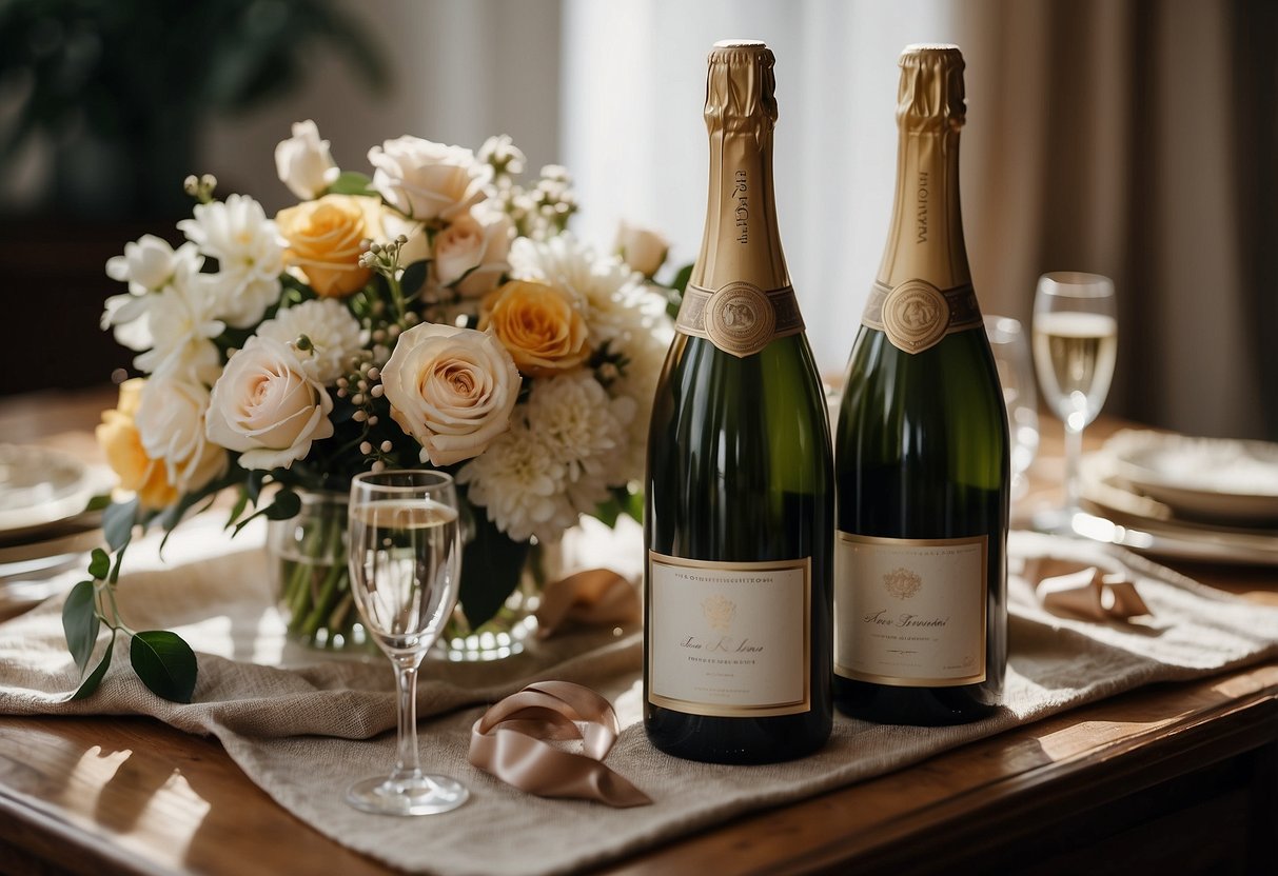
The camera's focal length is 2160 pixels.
The breadth of the second champagne bottle seen at (736, 470) is about 3.1 in.
The distance from the camera to the folded beige ribbon seen at (545, 761) is 35.6 in.
The flower bouquet seen at (376, 366) is roughly 11.2 in across.
At full length, the wine glass with liquid seen at (406, 613) measures close to 5.4 in.
The object referred to as the second champagne bottle seen at (736, 470) is roughly 12.3 in long.
Going straight from the wine glass with liquid seen at (406, 613) to the flower bouquet seen at (376, 366) covers 7.4 in.
